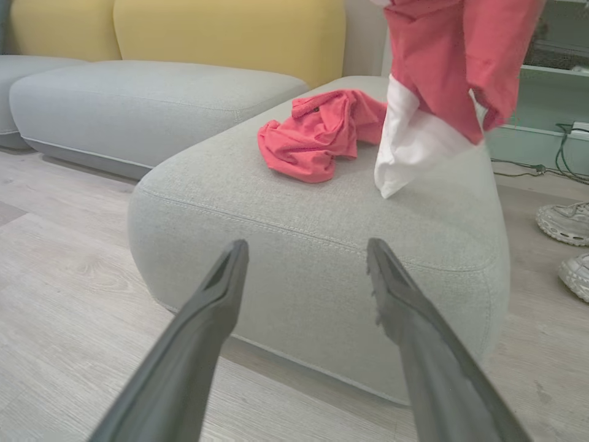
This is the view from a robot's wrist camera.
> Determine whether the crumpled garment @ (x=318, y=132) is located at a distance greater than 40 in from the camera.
no
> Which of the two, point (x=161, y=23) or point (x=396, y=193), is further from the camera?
That's point (x=161, y=23).
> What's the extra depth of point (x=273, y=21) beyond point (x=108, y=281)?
About 17.1 in further away.
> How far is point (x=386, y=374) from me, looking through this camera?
Roughly 16.3 in.
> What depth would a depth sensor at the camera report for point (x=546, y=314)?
Approximately 27.0 in.
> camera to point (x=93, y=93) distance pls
Close to 42.2 in.
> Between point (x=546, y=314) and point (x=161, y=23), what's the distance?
Around 76.4 in.
